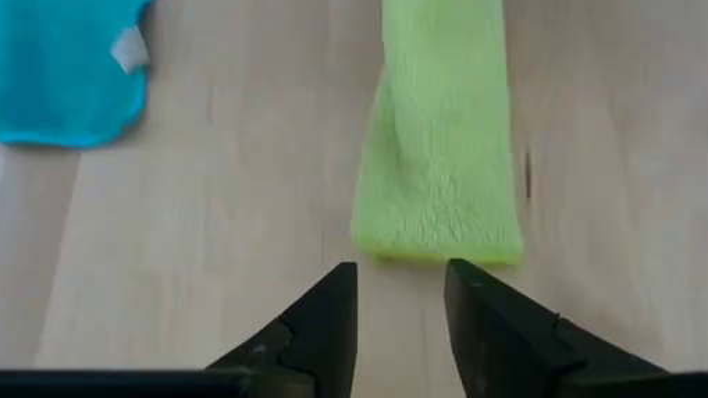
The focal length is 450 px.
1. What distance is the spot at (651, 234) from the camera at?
19.4 centimetres
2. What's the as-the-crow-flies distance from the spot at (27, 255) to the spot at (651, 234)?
30.0 centimetres
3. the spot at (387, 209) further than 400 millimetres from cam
no
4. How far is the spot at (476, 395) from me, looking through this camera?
8.4 centimetres
